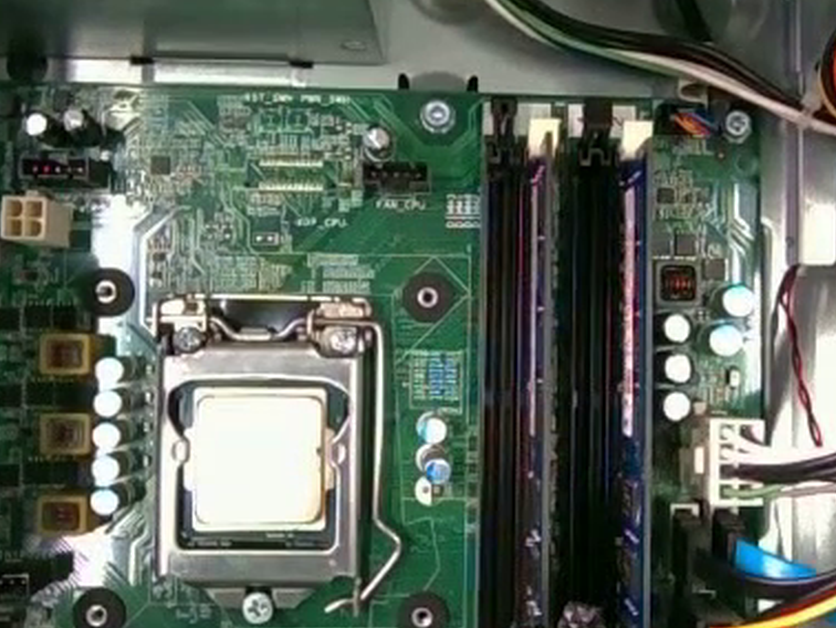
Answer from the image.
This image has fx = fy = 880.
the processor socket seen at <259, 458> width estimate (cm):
4.9
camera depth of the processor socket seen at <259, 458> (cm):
19.9
